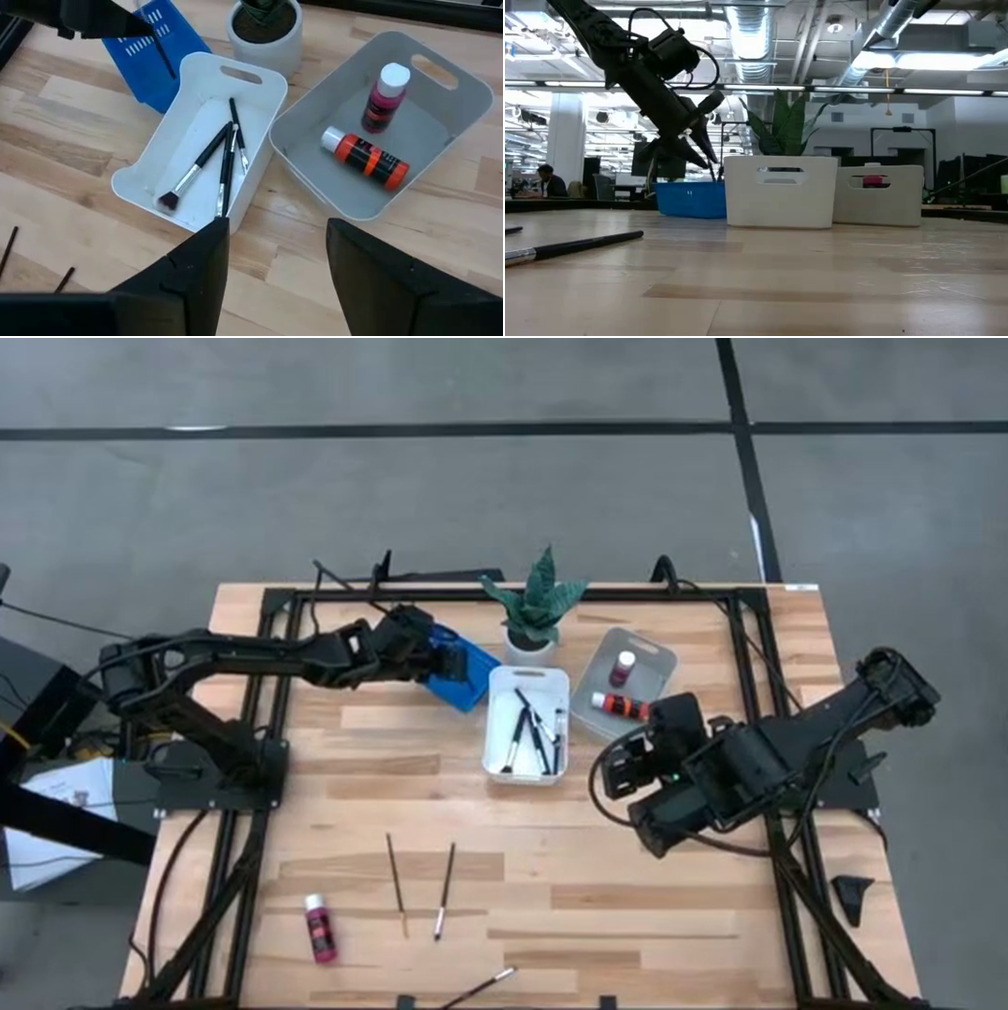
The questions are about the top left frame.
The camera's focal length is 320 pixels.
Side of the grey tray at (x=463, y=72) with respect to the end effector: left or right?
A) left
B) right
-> B
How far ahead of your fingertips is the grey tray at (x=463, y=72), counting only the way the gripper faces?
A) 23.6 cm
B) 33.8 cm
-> A
